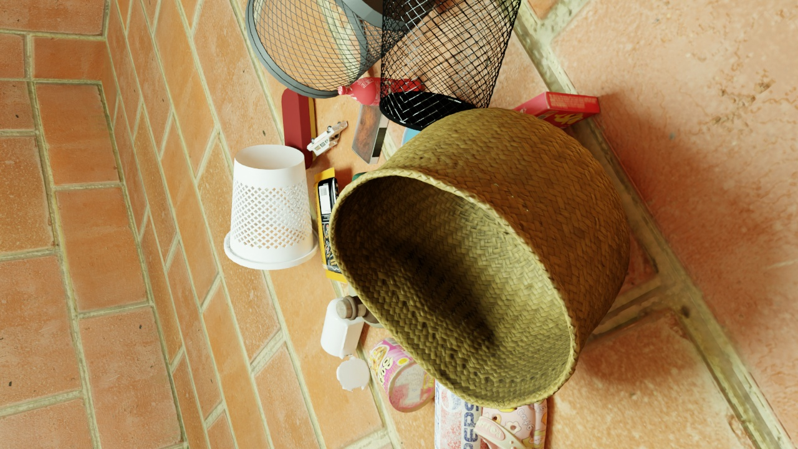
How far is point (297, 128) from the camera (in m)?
1.19
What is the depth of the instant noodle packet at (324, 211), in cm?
114.6
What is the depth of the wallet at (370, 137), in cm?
101.2
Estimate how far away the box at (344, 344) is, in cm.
111.0
